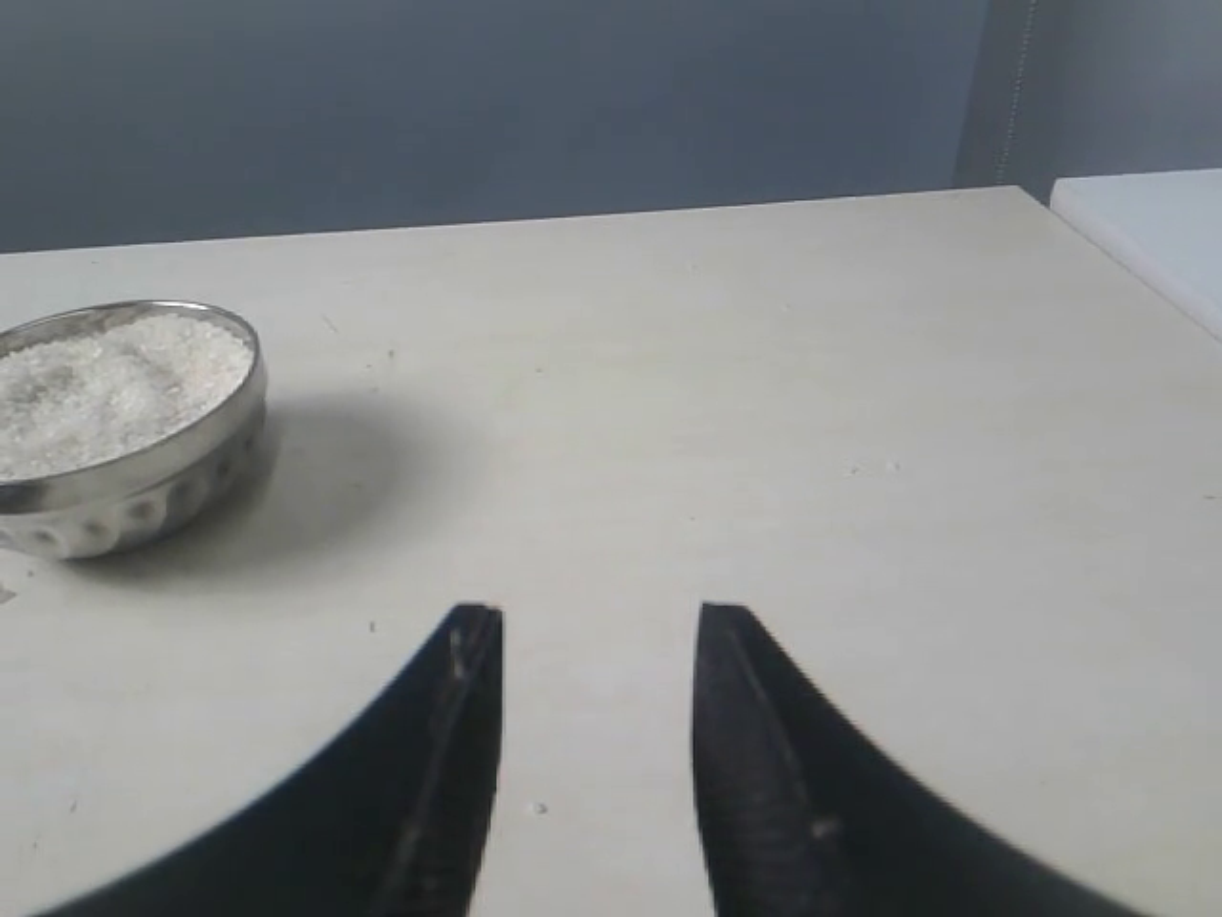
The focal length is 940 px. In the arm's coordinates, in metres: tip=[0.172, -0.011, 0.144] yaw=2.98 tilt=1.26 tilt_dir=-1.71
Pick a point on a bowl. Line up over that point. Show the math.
Bowl: pixel (117, 425)
Going straight down, the gripper lands: below the image
Gap right in the image ≈ -0.201 m
Gap up in the image ≈ 0.220 m
Image right, in the arm's axes = (cos(yaw), sin(yaw)) = (cos(2.98), sin(2.98)) = (-0.987, 0.161)
Image up, in the arm's axes = (-sin(yaw), cos(yaw)) = (-0.161, -0.987)
Move = gap right × image right + gap up × image up = -0.201 × (-0.987, 0.161) + 0.220 × (-0.161, -0.987) = (0.163, -0.250) m
Target = tip + move = (0.172, -0.011) + (0.163, -0.250) = (0.335, -0.261) m
Length of the move = √(0.163² + (-0.250)²) = 0.298 m
Lined up to begin with (within 0.02 m)? 0.298 ≥ 0.02, so no
